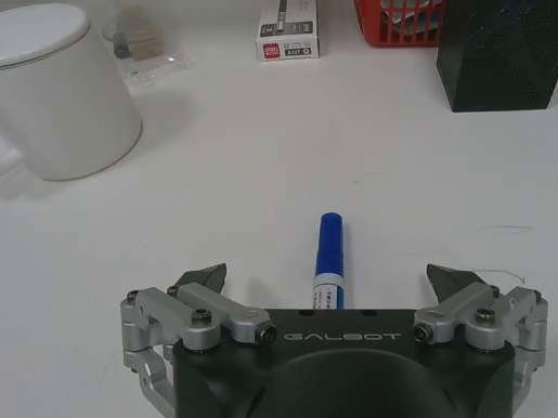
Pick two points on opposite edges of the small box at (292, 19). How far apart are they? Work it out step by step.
True size ~ 5.6 cm
Opposite edges: (259, 21), (316, 19)
Apparent size = sqrt((316 - 259)**2 + (21 - 19)**2) = 57 px
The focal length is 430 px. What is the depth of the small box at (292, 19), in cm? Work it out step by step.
Depth = focal length * true size / apparent size = 430 * 5.6 / 57 = 42.2 cm
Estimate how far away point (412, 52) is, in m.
0.394
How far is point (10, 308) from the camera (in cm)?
23.3
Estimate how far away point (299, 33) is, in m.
0.390
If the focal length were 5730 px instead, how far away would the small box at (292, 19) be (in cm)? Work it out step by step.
Depth = focal length * true size / apparent size = 5730 * 5.6 / 57 = 562.9 cm
